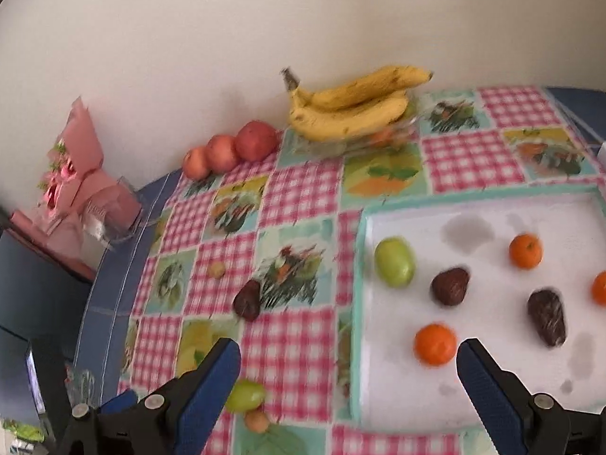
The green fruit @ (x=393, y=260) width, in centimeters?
roughly 3.8 centimeters
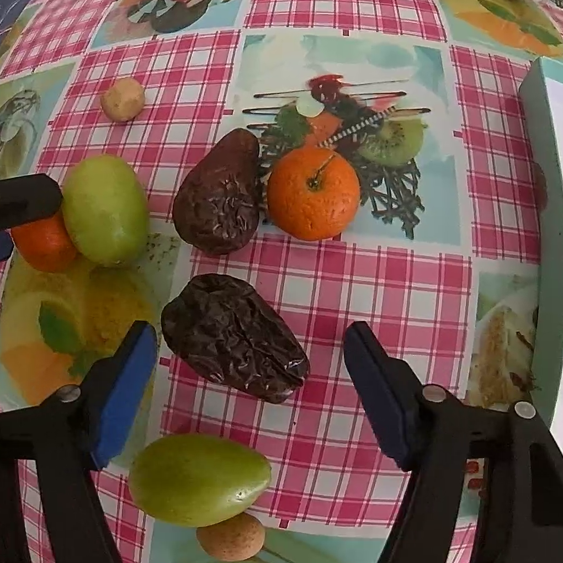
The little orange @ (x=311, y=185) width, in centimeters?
roughly 3.4 centimeters
